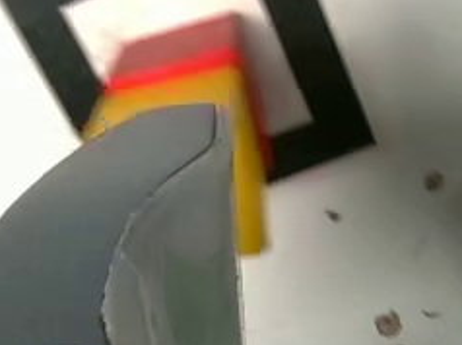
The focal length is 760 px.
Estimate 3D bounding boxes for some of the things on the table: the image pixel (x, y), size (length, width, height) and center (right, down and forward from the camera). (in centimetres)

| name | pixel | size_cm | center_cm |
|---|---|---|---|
| red block | [218, 41] | [5.2, 2.9, 3.7] | [-0.8, -3.6, 24.1] |

